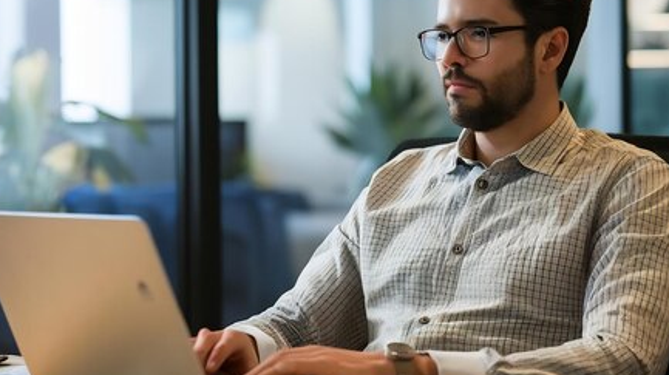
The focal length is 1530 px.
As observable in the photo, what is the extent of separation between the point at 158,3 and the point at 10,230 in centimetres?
239

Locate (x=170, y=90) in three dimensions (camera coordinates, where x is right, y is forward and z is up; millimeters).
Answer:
(-459, 4308, 273)

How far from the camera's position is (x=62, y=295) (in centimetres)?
192

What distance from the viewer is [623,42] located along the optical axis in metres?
4.63

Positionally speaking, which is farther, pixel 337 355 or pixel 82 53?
pixel 82 53

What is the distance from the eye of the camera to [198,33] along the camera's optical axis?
4230 millimetres

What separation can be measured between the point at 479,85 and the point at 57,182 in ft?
6.55

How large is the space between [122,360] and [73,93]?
95.4 inches

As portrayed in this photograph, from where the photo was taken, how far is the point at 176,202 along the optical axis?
14.2 ft

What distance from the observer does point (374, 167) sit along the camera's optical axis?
14.9 ft

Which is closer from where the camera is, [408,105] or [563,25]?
[563,25]

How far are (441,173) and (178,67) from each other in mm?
1797

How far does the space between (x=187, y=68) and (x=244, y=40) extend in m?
0.21

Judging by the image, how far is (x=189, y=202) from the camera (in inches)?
171

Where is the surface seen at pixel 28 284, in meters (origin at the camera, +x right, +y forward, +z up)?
(-0.39, 1.98, -0.12)

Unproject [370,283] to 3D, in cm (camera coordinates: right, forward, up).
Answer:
(6, 256, -16)

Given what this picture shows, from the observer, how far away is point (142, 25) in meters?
4.28

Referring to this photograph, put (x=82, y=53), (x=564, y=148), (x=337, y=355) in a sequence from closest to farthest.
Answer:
1. (x=337, y=355)
2. (x=564, y=148)
3. (x=82, y=53)

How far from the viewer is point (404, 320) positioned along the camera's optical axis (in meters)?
2.47

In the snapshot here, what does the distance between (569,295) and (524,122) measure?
344 mm

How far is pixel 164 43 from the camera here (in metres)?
4.29

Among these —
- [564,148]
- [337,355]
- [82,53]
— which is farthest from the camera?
[82,53]
